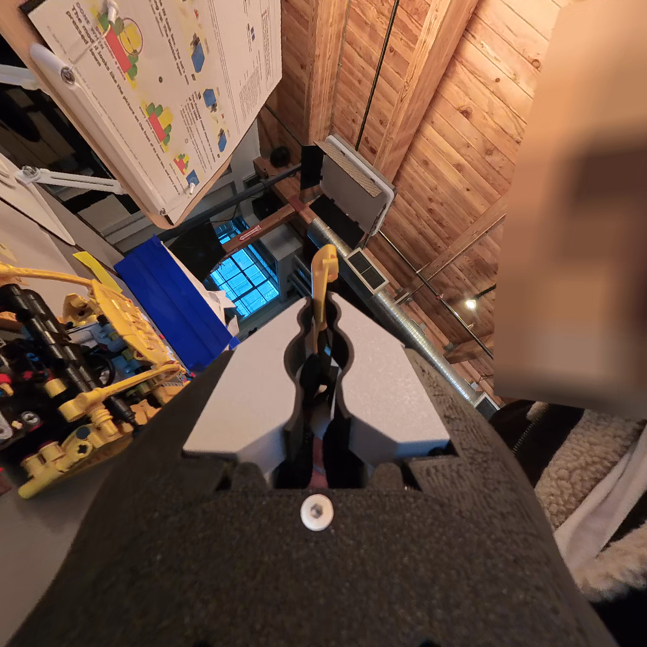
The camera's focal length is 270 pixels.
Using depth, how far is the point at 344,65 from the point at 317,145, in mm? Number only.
3332
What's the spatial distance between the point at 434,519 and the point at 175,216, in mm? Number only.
566
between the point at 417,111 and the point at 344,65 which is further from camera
point at 344,65
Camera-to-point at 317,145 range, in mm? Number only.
736
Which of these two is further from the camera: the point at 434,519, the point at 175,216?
point at 175,216
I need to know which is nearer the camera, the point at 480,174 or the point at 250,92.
point at 250,92
